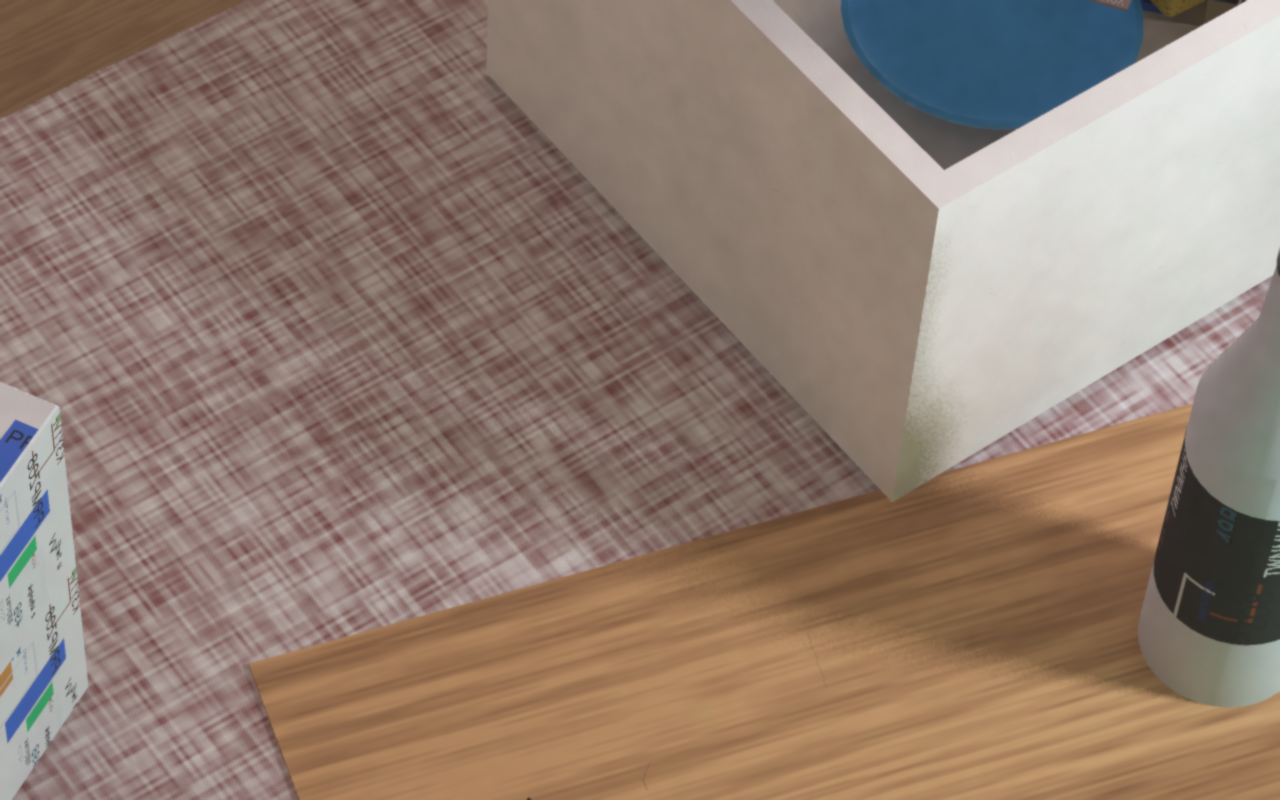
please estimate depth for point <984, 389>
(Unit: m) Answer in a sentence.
I'd say 1.55m.
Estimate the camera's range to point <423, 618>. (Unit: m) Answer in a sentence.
That's 1.53m.
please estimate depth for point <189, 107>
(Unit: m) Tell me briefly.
Approximately 1.67m.
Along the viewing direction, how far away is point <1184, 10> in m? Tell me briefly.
About 1.72m.
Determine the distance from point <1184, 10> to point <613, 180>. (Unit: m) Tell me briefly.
~0.26m
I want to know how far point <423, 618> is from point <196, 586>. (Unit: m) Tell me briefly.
Roughly 0.08m in a straight line.
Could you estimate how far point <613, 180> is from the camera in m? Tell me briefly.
Maybe 1.64m.
